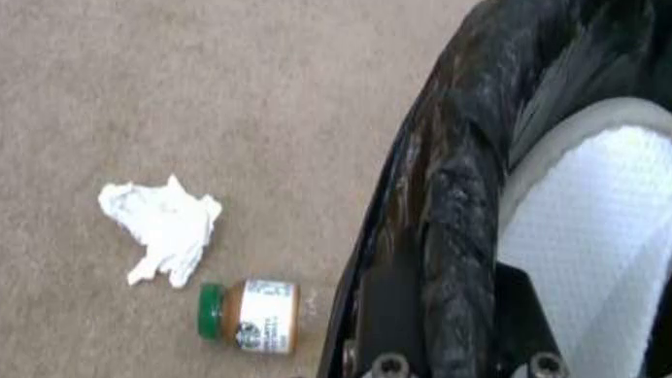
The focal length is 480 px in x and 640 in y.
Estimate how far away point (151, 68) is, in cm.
62.1
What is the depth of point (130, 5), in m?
0.673
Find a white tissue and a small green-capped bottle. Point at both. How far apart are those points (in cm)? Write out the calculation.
White tissue: pixel (163, 224), depth ≈ 48.8 cm
Small green-capped bottle: pixel (251, 313), depth ≈ 43.9 cm
Difference in the image plane ≈ 12.2 cm
Depth difference = 48.8 - 43.9 = 4.9 cm
Total distance = √(difference in the image plane² + depth difference²) = √(12.2² + 4.9²) = 13.1 cm
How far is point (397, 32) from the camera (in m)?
0.790
